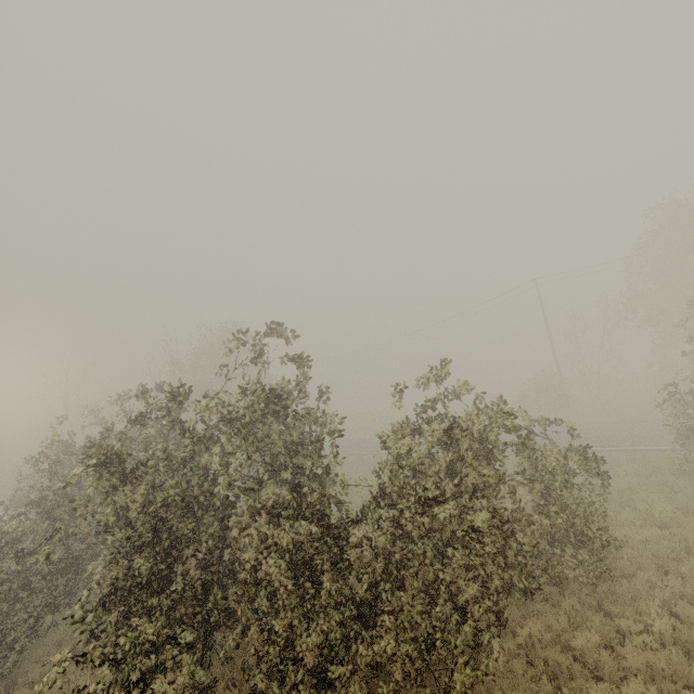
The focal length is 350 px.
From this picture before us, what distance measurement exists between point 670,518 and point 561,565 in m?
4.38

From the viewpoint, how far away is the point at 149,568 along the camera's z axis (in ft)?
21.5

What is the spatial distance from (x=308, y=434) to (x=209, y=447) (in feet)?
8.14

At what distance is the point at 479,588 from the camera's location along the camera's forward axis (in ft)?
19.0

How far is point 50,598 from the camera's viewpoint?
997cm

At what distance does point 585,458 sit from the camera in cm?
823

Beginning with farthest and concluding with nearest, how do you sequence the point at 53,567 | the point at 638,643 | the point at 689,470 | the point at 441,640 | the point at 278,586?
the point at 689,470
the point at 53,567
the point at 638,643
the point at 278,586
the point at 441,640

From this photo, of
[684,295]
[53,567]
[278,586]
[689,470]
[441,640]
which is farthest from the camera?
[684,295]

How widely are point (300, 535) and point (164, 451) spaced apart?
11.1 ft

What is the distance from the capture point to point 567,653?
6.23m

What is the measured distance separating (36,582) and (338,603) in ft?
29.4

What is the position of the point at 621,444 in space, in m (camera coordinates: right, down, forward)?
(14.12, 4.99, 17.83)

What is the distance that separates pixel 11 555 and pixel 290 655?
8.73 metres

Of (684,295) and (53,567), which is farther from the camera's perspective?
(684,295)

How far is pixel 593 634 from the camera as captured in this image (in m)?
6.59

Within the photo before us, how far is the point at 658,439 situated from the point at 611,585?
1353 cm

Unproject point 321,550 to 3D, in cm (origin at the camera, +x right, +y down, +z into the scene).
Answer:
(-48, 385, 657)

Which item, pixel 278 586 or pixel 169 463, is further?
pixel 169 463

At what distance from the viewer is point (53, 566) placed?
930 centimetres

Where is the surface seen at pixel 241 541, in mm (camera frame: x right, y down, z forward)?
(-2434, 4481, 7988)

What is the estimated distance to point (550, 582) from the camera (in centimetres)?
882

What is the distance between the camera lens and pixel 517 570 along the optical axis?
258 inches
